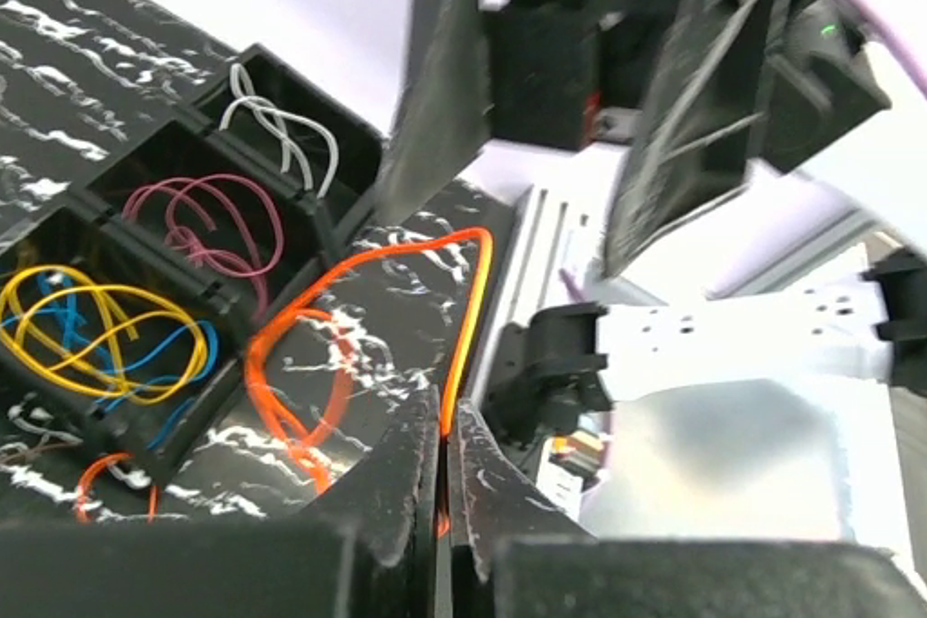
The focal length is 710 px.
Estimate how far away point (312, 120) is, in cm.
66.7
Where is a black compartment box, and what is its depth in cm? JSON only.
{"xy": [69, 234], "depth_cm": 49.9}
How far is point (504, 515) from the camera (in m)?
0.09
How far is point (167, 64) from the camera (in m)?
0.68
